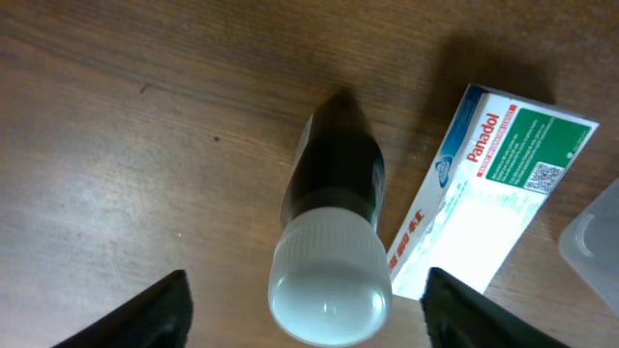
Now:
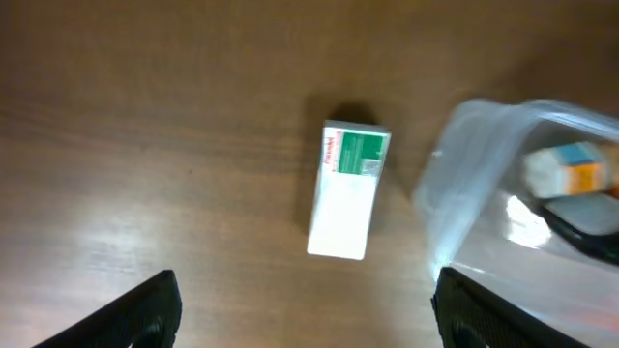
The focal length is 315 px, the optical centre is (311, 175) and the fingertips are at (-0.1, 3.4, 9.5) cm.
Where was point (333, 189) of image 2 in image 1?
[467, 207]
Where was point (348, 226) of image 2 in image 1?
[468, 267]
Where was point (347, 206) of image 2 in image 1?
[480, 237]
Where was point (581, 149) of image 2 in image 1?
out of view
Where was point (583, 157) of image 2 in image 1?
out of view
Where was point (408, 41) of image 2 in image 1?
out of view
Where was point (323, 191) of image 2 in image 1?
[449, 207]
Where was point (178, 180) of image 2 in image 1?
[195, 149]
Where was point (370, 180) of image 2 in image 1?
[534, 199]
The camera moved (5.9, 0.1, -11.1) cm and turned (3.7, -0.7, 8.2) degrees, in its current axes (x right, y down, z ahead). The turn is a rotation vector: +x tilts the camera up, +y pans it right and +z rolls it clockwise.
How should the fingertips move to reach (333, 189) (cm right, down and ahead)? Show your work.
Match in image 1: (467, 207)
Lens distortion: small
With the camera's turn undone = (467, 207) rotated by (-3.7, 0.7, -8.2) degrees = (477, 205)
Shift in x = 477 - 333 = 144 px
Pixels from centre = 477 - 311 = 166 px
Depth = (focal length * move right - pixels from centre * move ahead) / shift = (315 * 5.9 - 166 * (-11.1)) / 144 = (1858.5 - (-1842.6)) / 144 = 3701.1 / 144 = 25.7 cm
Right of the camera = (x - centre x) * depth / focal length = (333 - 311) * 25.7 / 315 = 1.8 cm
Down from the camera = (y - centre y) * depth / focal length = (189 - 175) * 25.7 / 315 = 1.1 cm
From the fingertips = (right, down, depth) - fingertips = (1.8, 1.1, 25.7) - (-0.1, 3.4, 9.5) = (1.9, -2.3, 16.2) cm
Between the fingers? no
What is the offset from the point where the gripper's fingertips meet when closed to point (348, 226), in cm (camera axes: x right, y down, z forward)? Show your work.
Match in image 1: (468, 267)
Lens distortion: small
With the camera's turn undone = (468, 267) rotated by (-3.7, 0.7, -8.2) degrees = (489, 266)
Shift in x = 489 - 348 = 141 px
Pixels from centre = 489 - 311 = 178 px
Depth = (focal length * move right - pixels from centre * move ahead) / shift = (315 * 5.9 - 178 * (-11.1)) / 141 = (1858.5 - (-1975.8)) / 141 = 3834.3 / 141 = 27.2 cm
Right of the camera = (x - centre x) * depth / focal length = (348 - 311) * 27.2 / 315 = 3.2 cm
Down from the camera = (y - centre y) * depth / focal length = (226 - 175) * 27.2 / 315 = 4.4 cm
From the fingertips = (right, down, depth) - fingertips = (3.2, 4.4, 27.2) - (-0.1, 3.4, 9.5) = (3.3, 1.0, 17.7) cm
Between the fingers? no
